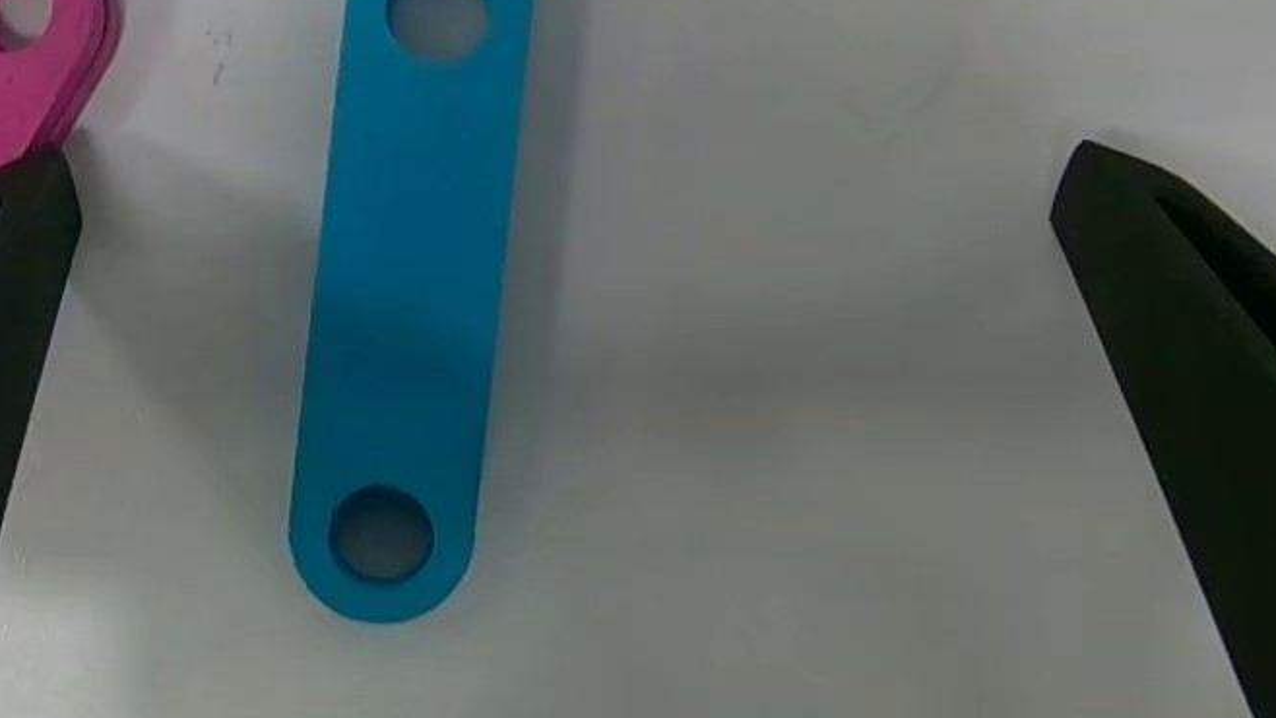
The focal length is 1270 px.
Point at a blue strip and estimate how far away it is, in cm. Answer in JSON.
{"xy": [353, 447], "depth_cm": 12.0}
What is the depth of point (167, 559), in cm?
12.8
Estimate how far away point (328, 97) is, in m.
0.128
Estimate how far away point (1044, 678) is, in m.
0.127
